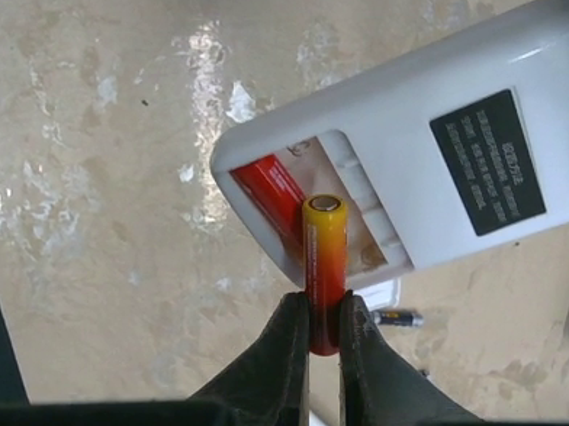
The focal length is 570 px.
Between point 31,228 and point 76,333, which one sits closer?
point 31,228

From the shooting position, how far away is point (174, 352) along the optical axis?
0.369 metres

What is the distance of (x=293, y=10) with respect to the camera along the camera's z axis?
303mm

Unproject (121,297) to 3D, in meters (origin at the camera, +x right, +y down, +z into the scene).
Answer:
(-0.095, 0.050, 0.341)

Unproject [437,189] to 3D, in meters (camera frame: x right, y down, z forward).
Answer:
(0.035, -0.005, 0.127)

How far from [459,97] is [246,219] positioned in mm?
56

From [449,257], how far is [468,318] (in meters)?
0.325

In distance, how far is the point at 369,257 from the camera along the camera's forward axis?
14.4cm

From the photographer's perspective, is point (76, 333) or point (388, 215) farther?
point (76, 333)

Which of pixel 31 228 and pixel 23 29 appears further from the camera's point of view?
pixel 31 228

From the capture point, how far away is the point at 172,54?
29.4 cm

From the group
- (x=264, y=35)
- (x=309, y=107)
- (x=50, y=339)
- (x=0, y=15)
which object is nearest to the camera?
(x=309, y=107)

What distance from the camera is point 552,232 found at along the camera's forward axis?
43.0 centimetres

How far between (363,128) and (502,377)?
0.441 meters

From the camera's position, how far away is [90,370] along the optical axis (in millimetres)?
356

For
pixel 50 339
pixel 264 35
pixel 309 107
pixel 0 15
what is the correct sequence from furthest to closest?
pixel 50 339 > pixel 264 35 > pixel 0 15 > pixel 309 107

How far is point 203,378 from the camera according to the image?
0.385 meters

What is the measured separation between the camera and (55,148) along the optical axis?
29.6 cm

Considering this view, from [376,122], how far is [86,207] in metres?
0.233

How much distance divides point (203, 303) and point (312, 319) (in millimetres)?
228

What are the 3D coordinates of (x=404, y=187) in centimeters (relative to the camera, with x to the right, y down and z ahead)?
(2.7, -0.6, 12.7)

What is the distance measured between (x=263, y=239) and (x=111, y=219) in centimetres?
19.9

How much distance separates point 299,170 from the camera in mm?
129
